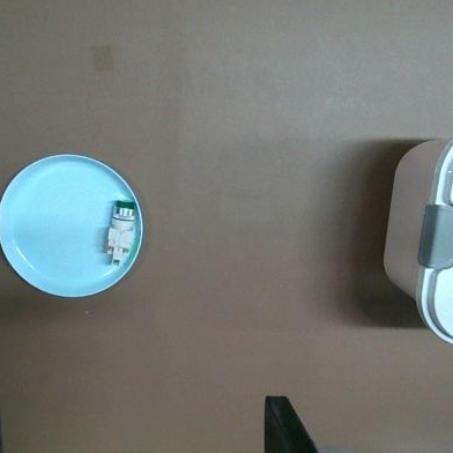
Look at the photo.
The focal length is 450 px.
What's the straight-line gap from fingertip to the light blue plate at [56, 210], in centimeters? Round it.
45 centimeters
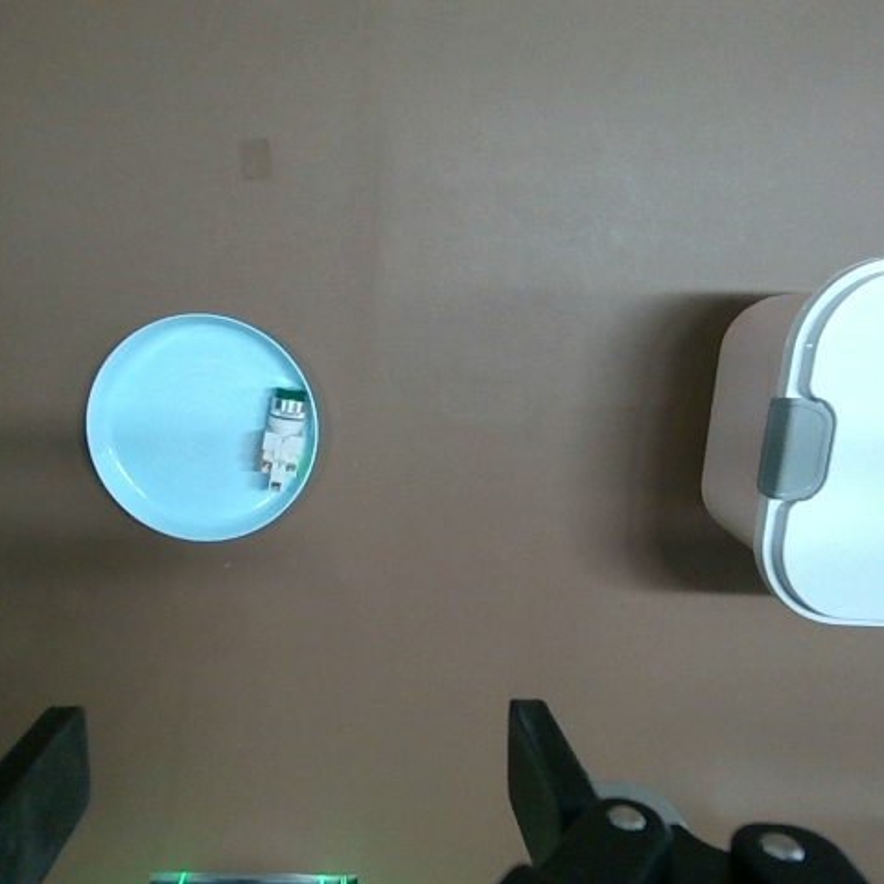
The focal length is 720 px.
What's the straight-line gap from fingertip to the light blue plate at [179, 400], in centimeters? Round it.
45 centimeters
